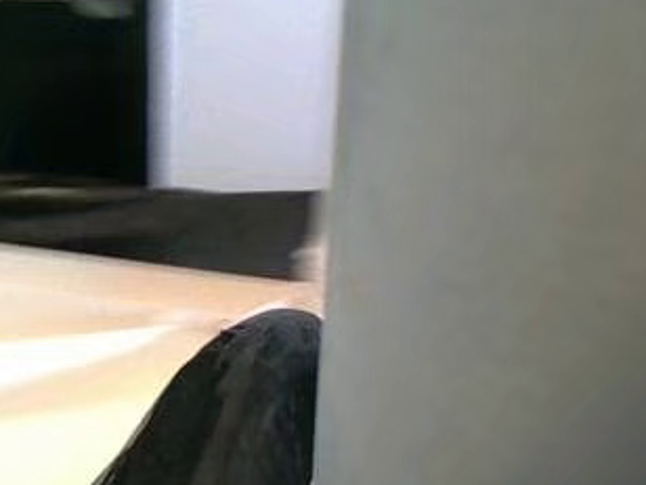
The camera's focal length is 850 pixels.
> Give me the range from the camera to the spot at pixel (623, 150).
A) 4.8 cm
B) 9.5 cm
A
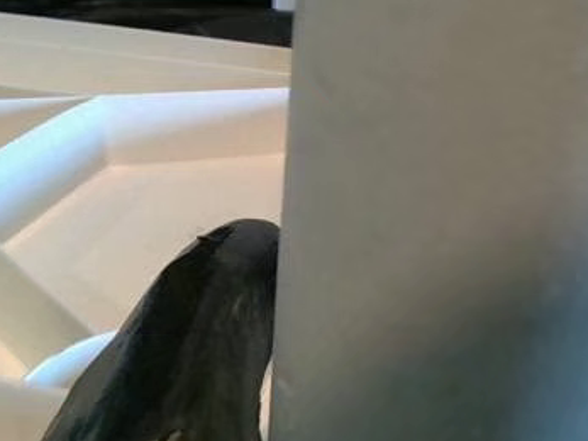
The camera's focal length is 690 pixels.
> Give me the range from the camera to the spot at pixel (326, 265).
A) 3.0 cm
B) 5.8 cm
B
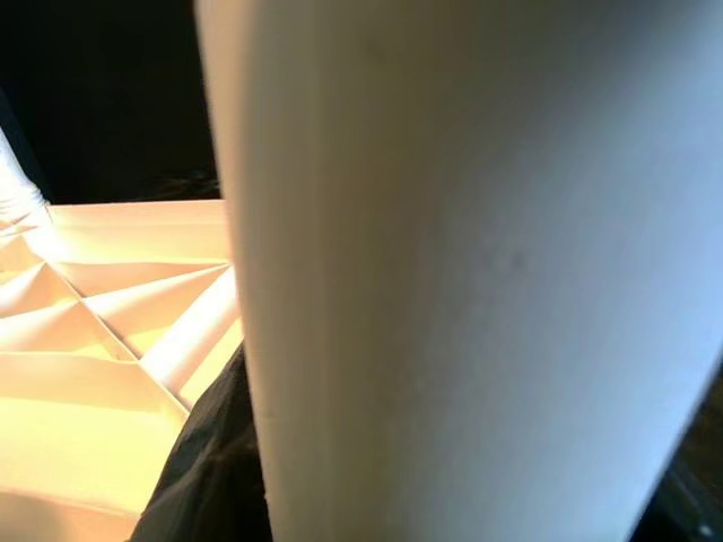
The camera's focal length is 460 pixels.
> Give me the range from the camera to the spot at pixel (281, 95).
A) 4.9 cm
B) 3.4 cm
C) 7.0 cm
A
